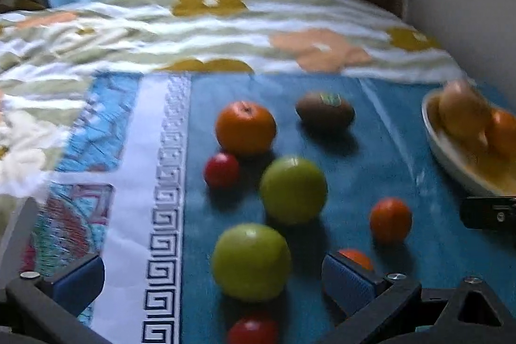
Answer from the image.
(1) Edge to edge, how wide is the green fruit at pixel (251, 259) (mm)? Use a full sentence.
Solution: Side to side, the width of the green fruit at pixel (251, 259) is about 52 millimeters.
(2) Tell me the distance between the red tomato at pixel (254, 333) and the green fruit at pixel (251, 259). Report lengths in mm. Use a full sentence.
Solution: distance from the red tomato at pixel (254, 333) to the green fruit at pixel (251, 259) is roughly 47 millimeters
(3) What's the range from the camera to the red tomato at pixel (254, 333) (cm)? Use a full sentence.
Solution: The z-distance from the camera to the red tomato at pixel (254, 333) is 20.1 centimeters.
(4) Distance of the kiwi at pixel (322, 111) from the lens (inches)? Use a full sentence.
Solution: The distance between the lens and the kiwi at pixel (322, 111) is 13.7 inches.
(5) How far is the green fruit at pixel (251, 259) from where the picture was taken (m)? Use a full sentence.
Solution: The green fruit at pixel (251, 259) lies at roughly 0.214 meters from the camera.
